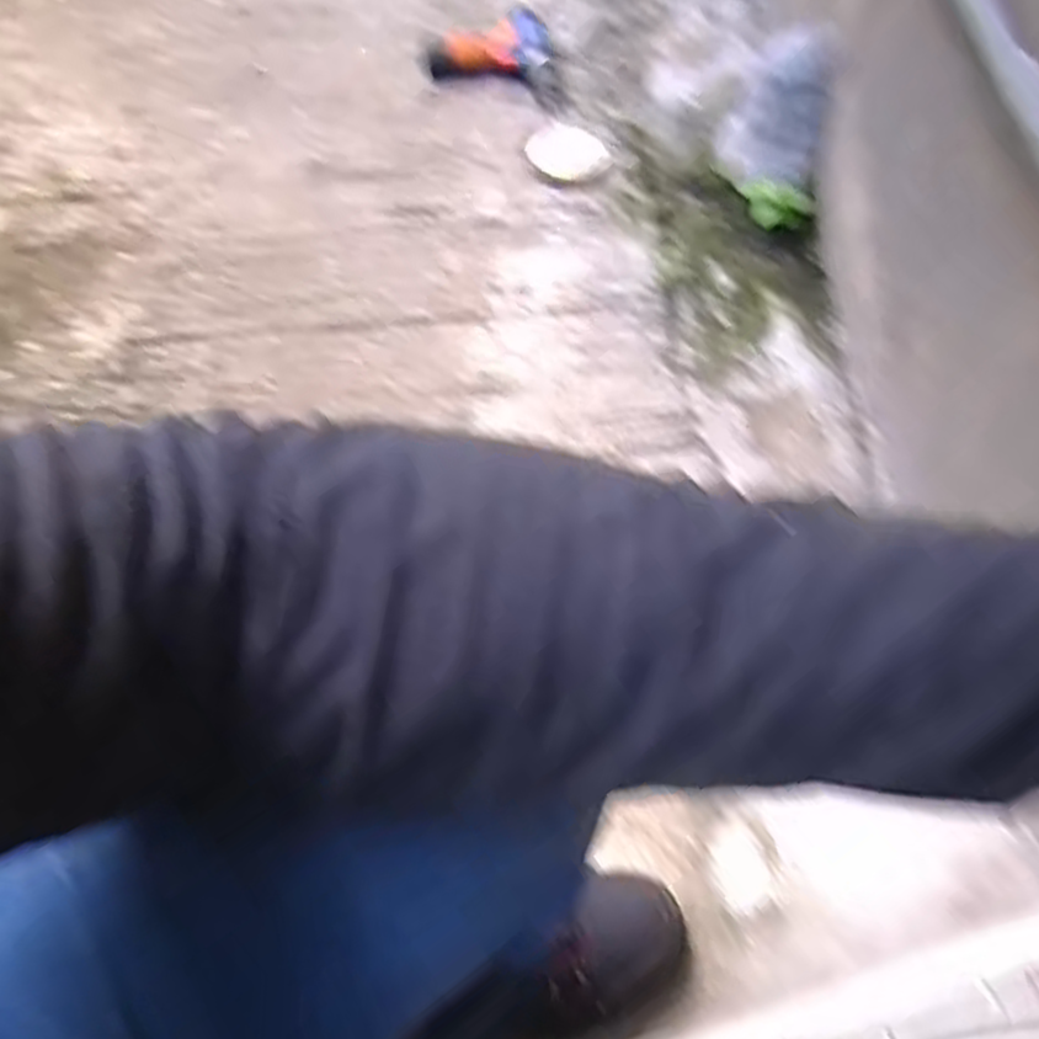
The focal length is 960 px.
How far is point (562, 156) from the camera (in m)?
1.455
